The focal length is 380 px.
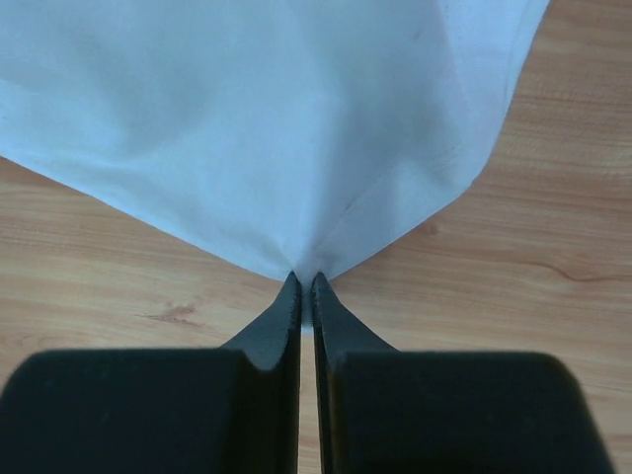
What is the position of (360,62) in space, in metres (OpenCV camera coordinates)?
(0.014, -0.049, 0.109)

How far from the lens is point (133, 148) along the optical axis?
126mm

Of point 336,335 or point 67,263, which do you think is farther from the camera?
point 67,263

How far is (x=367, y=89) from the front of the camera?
0.112 metres

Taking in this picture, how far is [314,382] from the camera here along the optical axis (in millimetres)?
179

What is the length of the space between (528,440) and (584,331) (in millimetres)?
152

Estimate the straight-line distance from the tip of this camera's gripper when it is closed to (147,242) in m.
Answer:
0.065

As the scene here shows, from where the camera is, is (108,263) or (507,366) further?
(108,263)

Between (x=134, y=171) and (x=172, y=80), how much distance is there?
0.034 meters

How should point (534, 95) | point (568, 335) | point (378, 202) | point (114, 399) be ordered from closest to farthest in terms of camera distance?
point (114, 399) < point (534, 95) < point (378, 202) < point (568, 335)

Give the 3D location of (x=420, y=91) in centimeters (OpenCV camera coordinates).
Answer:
(3.2, -4.2, 11.1)

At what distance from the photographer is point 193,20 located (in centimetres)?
10.7

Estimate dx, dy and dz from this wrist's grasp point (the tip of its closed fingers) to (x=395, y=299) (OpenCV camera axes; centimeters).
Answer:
(3.4, 0.5, 0.2)

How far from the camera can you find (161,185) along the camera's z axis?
13.2 centimetres

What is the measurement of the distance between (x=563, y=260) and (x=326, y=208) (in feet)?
0.285

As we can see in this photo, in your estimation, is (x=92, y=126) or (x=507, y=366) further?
(x=92, y=126)

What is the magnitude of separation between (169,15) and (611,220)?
0.502ft

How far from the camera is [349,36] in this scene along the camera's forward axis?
10.5 centimetres

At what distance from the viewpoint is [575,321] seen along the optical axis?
14.8cm

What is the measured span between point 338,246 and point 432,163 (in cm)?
4.4

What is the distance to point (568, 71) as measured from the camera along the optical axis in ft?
0.348

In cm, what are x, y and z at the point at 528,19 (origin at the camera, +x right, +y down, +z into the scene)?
(5.7, -5.7, 10.0)

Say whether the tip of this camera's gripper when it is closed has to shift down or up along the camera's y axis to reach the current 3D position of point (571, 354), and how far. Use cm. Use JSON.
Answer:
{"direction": "down", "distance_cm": 2.9}

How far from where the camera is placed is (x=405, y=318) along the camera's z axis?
15.5cm

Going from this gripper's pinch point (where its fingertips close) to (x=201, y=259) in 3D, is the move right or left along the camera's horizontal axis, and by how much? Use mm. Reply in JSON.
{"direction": "left", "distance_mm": 42}

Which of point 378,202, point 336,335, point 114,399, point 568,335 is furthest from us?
point 568,335
